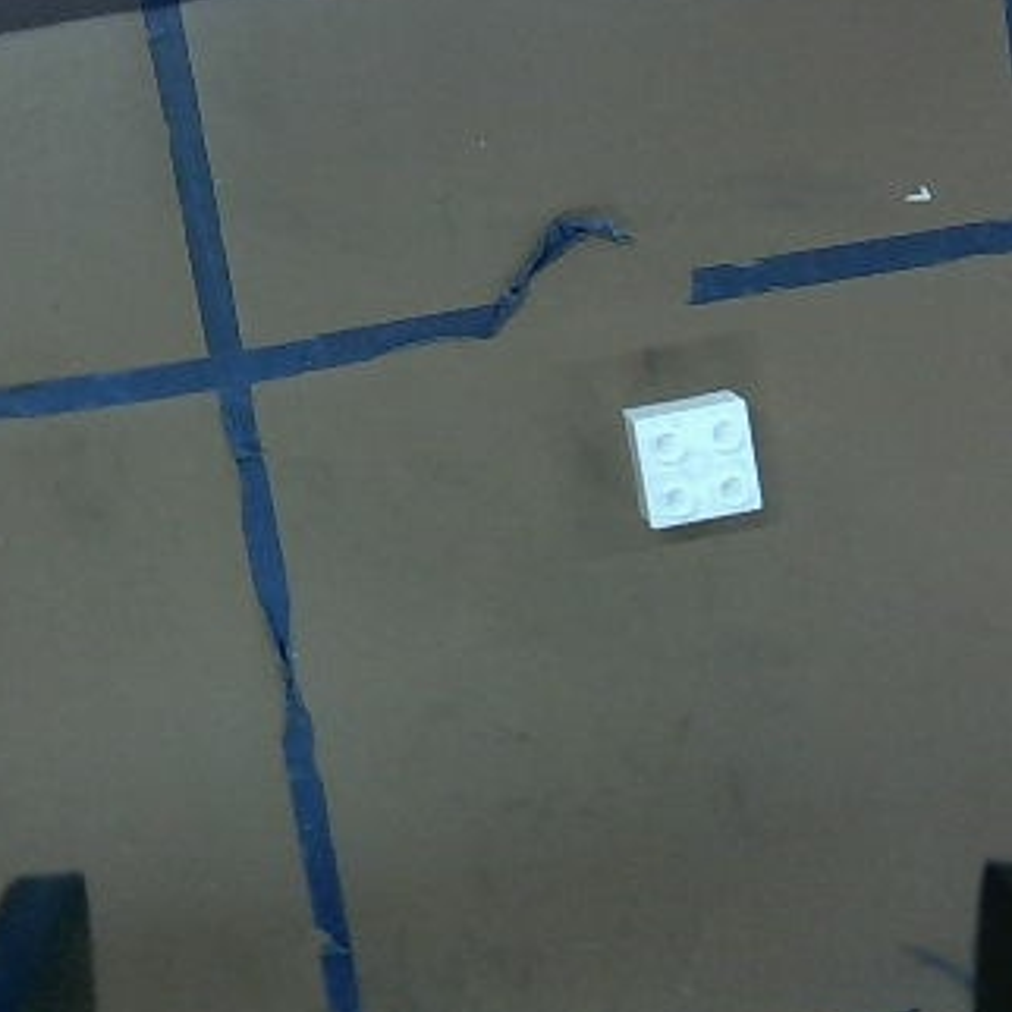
Operator: Give the depth of the block relative to the camera.
Robot: 401 mm
Operator: Would a 44 mm slot accommodate the block widthwise?
Robot: yes
